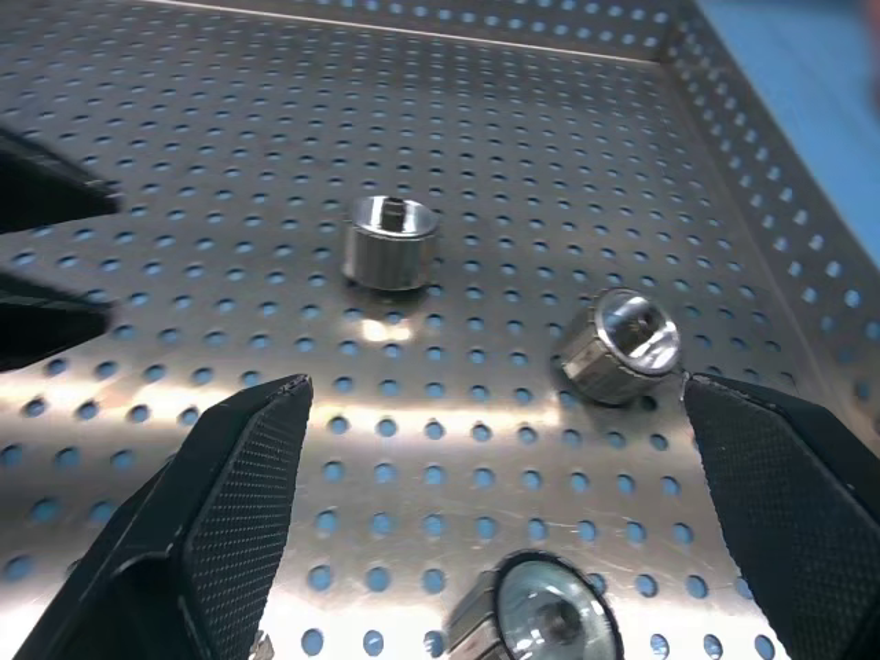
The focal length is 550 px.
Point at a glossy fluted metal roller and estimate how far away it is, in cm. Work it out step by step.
Position in the image: (622, 344)
Endpoints: (576, 384), (662, 309)
Span in pixels = √((662 − 576)² + (384 − 309)²) = 114 px
True span ≈ 4.9 cm
Depth = focal length × true span / span in pixels = 550 × 4.9 / 114 = 23.6 cm
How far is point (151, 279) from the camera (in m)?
0.222
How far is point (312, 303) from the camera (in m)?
0.226
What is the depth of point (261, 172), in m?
0.274
